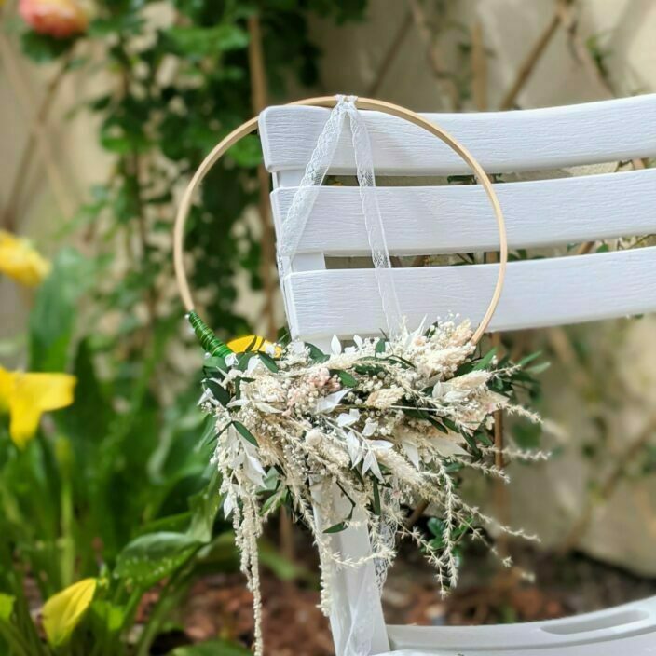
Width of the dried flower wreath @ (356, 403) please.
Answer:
20.3 cm.
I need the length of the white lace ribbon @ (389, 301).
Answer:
37.4 cm.
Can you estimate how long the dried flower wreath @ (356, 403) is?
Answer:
34.2 cm.
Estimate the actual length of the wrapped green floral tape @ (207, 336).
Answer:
3.6 cm.
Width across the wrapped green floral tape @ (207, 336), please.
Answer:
1.0 cm.
